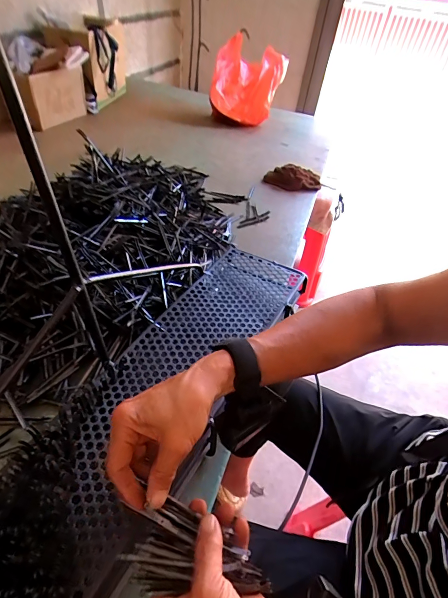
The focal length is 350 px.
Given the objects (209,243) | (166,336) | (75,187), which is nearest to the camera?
(166,336)

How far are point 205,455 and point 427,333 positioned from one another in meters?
0.288

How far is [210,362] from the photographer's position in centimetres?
31.0

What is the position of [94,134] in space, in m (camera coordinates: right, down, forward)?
(-0.388, -0.493, 1.041)

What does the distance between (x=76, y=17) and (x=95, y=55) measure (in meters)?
0.233

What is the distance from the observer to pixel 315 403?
554 mm

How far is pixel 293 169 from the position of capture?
92.0cm

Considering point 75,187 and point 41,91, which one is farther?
point 41,91

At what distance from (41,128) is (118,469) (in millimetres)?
1089

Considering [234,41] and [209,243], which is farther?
[234,41]

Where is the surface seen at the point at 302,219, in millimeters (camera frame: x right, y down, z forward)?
(192, -193, 846)

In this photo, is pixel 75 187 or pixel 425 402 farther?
pixel 425 402

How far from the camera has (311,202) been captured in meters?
0.919

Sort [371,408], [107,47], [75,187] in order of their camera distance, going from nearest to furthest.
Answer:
1. [371,408]
2. [75,187]
3. [107,47]

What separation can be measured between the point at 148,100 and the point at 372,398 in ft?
4.425

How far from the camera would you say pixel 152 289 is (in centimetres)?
58.3

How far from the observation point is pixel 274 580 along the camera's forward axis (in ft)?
1.311

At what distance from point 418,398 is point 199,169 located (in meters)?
1.031

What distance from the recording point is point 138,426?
27.8 cm

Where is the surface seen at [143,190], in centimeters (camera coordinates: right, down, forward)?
(-16.1, -21.8, 69.8)

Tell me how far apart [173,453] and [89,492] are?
111 millimetres

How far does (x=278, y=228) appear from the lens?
2.662 ft

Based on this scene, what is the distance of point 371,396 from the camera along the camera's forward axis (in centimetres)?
119.1
